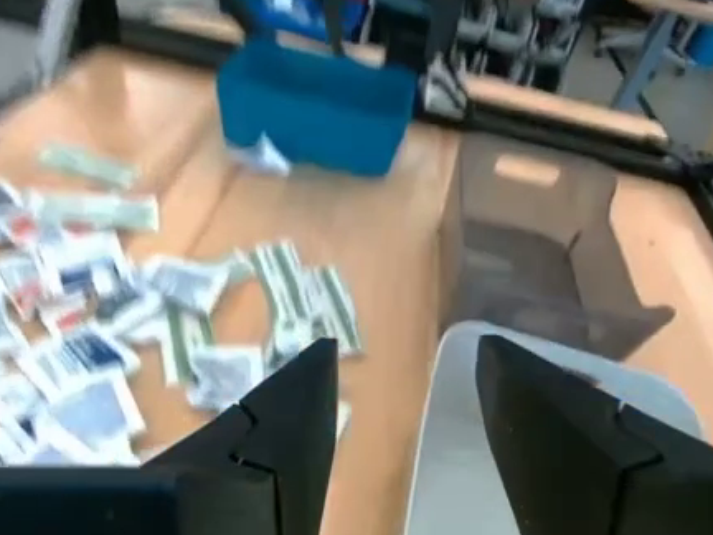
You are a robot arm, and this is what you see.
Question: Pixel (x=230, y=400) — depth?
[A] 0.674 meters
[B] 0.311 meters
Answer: B

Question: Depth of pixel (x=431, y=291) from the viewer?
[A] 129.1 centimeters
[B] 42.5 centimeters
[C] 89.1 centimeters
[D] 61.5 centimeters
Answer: B

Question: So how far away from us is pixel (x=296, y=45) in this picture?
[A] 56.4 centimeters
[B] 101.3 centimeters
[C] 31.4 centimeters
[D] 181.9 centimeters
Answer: A

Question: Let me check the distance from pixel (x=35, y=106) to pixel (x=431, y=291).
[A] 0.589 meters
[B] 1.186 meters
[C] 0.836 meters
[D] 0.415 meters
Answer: D

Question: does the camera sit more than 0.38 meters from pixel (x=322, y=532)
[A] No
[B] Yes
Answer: A

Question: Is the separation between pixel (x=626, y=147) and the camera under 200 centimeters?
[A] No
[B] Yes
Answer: B

